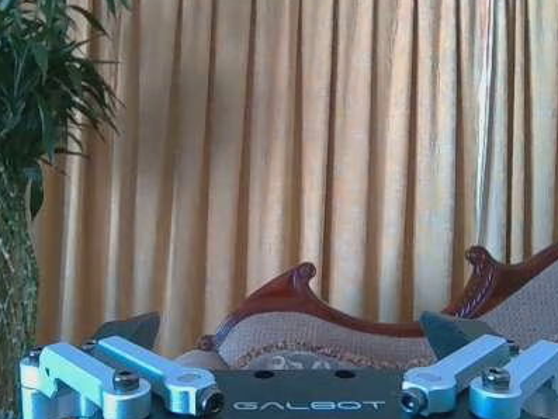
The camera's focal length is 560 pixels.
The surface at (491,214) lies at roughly 2.3 meters from the camera.
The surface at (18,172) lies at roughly 1.8 meters from the camera.
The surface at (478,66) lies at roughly 2.3 meters from the camera.
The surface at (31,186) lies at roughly 1.9 meters from the camera.
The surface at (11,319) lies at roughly 1.8 meters from the camera.
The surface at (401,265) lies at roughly 2.4 meters from the camera.
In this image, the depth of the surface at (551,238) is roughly 2.4 meters.
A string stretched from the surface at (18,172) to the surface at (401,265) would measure 1.5 meters.
